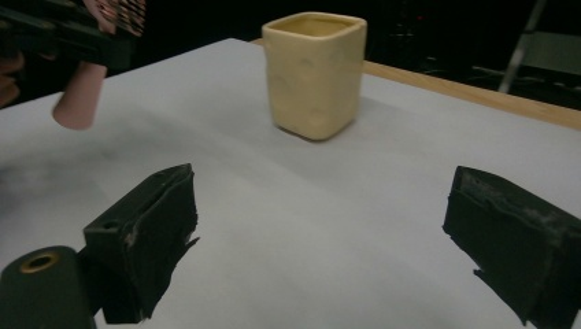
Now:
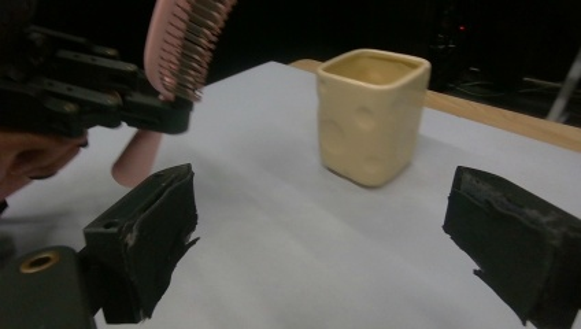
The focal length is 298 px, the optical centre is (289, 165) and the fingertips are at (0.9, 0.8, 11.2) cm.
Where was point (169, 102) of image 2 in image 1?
[109, 34]
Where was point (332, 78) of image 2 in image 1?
[276, 33]
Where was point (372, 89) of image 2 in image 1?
[310, 40]
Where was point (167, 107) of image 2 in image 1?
[107, 38]
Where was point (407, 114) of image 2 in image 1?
[346, 68]
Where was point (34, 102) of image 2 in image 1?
out of view
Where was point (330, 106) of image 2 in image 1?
[276, 61]
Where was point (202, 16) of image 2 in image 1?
out of view
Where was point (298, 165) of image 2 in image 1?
[250, 124]
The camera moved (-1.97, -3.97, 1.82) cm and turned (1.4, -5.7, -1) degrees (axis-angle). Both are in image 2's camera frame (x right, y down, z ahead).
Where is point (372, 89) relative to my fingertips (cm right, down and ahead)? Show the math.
Match in image 1: (310, 40)
Lens distortion: small
Without the rotation = (310, 40) rotated by (-1.4, 5.7, 1) degrees = (342, 48)
Disparity in y = 48 - 89 = -41 px
Pixels from centre = 48 - 165 = -117 px
Depth = (focal length * move down - pixels from centre * move ahead) / disparity = (298 * (-3.97) - (-117) * 1.82) / (-41) = (-1183.06 - (-212.94)) / (-41) = -970.12 / (-41) = 23.7 cm
Right of the camera = (x - centre x) * depth / focal length = (372 - 289) * 23.7 / 298 = 6.6 cm
Down from the camera = (y - centre y) * depth / focal length = (89 - 165) * 23.7 / 298 = -6.0 cm
Offset = (right, down, depth) - fingertips = (6.6, -6.0, 23.7) - (0.9, 0.8, 11.2) = (5.7, -6.8, 12.5) cm
Between the fingers? no
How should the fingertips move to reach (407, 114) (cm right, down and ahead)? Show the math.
Match in image 1: (346, 68)
Lens distortion: small
Without the rotation = (346, 68) rotated by (-1.4, 5.7, 1) degrees = (379, 75)
Disparity in y = 75 - 114 = -39 px
Pixels from centre = 75 - 165 = -90 px
Depth = (focal length * move down - pixels from centre * move ahead) / disparity = (298 * (-3.97) - (-90) * 1.82) / (-39) = (-1183.06 - (-163.8)) / (-39) = -1019.26 / (-39) = 26.1 cm
Right of the camera = (x - centre x) * depth / focal length = (407 - 289) * 26.1 / 298 = 10.3 cm
Down from the camera = (y - centre y) * depth / focal length = (114 - 165) * 26.1 / 298 = -4.5 cm
Offset = (right, down, depth) - fingertips = (10.3, -4.5, 26.1) - (0.9, 0.8, 11.2) = (9.4, -5.3, 14.9) cm
Between the fingers? no
